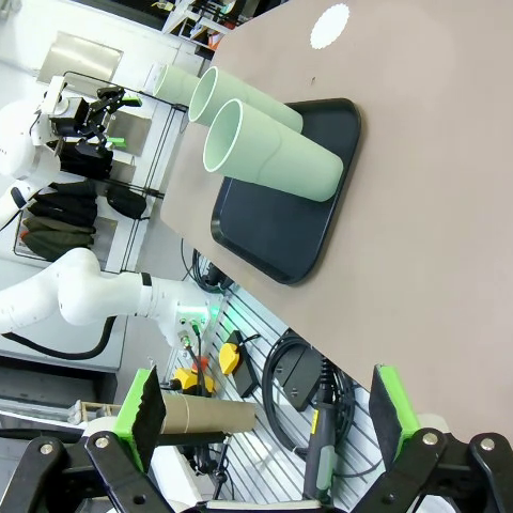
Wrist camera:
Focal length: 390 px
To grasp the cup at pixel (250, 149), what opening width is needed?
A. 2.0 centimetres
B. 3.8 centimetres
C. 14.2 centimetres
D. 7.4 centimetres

D.

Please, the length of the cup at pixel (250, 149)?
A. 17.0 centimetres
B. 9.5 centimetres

A.

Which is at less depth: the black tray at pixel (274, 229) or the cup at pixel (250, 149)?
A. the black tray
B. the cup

B.

